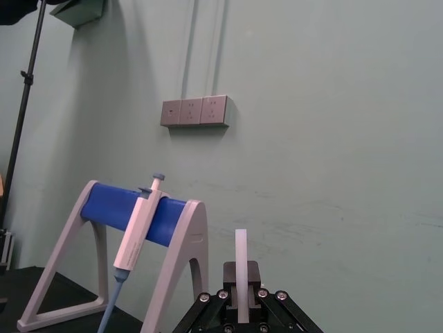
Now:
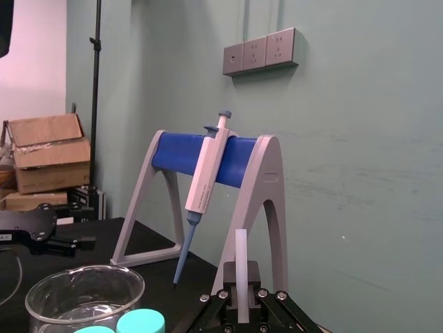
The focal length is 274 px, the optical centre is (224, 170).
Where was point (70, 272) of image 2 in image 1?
out of view
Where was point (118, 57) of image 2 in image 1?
[50, 90]
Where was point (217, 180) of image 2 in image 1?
[146, 238]
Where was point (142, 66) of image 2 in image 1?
[77, 103]
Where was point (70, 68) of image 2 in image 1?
out of view
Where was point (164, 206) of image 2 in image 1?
[86, 251]
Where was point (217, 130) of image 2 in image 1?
[150, 191]
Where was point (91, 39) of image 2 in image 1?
[22, 72]
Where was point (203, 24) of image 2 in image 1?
[145, 76]
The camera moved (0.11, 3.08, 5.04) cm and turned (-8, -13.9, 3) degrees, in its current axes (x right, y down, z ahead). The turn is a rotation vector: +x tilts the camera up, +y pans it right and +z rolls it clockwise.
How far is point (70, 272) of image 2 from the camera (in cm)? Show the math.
In image 1: out of view, so can't triangulate
Depth by eye ≈ 27.0 cm
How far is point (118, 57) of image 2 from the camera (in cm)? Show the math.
In image 1: (50, 90)
Lens distortion: small
Corrected for the turn = (50, 90) rotated by (8, 13.9, -3) degrees = (122, 66)
Disparity in y = 66 - 57 = 9 px, too small to triangulate
Depth by eye ≈ 156.9 cm
